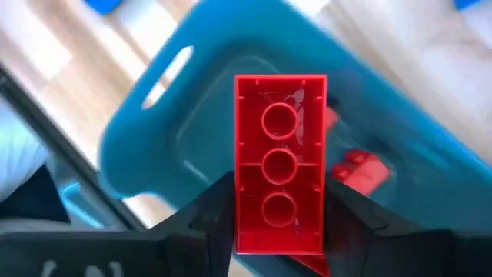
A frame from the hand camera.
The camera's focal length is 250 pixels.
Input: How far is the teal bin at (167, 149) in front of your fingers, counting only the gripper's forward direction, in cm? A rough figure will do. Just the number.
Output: 9
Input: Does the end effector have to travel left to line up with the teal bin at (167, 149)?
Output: Yes
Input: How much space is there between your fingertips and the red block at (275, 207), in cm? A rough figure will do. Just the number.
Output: 2
